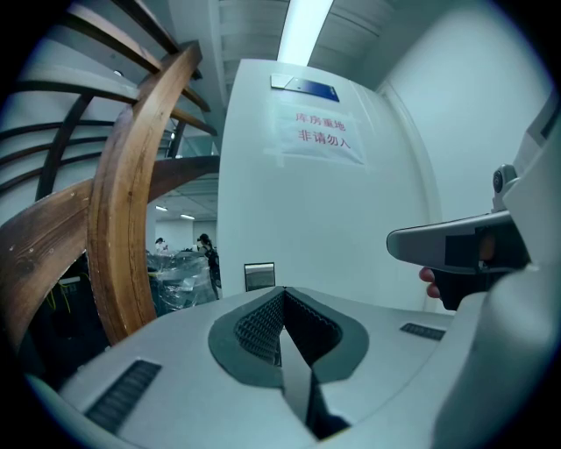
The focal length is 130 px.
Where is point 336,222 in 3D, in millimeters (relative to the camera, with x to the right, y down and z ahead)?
(144, -3, 339)

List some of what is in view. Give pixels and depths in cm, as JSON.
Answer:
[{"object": "lock plate", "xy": [259, 276], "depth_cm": 28.4}]

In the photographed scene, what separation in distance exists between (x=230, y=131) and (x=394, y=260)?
654mm

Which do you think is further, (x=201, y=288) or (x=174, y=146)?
(x=174, y=146)

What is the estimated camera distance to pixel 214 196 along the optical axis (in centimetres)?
318.2

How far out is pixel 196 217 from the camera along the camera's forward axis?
3.119 meters

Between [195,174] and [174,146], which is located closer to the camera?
[195,174]

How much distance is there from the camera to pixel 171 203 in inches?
119.99

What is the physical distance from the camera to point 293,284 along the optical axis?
0.989ft

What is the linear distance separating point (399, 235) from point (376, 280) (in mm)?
364

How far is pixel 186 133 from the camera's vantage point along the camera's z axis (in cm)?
233.4

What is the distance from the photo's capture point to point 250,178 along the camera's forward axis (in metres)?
0.305

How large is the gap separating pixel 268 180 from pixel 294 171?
0.074 m

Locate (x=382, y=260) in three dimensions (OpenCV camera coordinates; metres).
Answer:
(0.325, 0.118, 0.361)

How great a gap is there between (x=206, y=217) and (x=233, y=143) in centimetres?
340.9

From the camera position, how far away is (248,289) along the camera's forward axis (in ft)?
0.904

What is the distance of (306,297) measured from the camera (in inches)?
3.44

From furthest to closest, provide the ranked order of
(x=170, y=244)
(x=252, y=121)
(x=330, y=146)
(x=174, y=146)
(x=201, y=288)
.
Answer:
1. (x=170, y=244)
2. (x=174, y=146)
3. (x=201, y=288)
4. (x=330, y=146)
5. (x=252, y=121)
